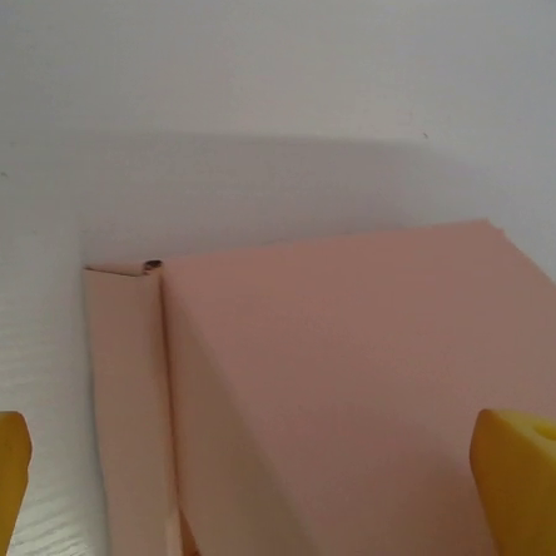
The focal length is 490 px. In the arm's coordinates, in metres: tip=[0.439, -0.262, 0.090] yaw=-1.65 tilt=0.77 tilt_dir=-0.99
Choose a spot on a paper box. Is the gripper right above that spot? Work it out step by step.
Paper box: pixel (312, 396)
Where the gripper would land: (178, 406)
Gap right in the picture ≈ 0.018 m
Gap up in the picture ≈ 0.004 m
Picture right, in the arm's axes = (cos(yaw), sin(yaw)) = (cos(-1.65), sin(-1.65)) = (-0.079, -0.997)
Picture up, in the arm's axes = (-sin(yaw), cos(yaw)) = (0.997, -0.079)
Move = gap right × picture right + gap up × picture up = 0.018 × (-0.079, -0.997) + 0.004 × (0.997, -0.079) = (0.003, -0.018) m
Target = tip + move = (0.439, -0.262) + (0.003, -0.018) = (0.442, -0.280) m
Length of the move = √(0.003² + (-0.018)²) = 0.018 m
Lined up (within 0.02 m)? 0.018 < 0.02, so yes
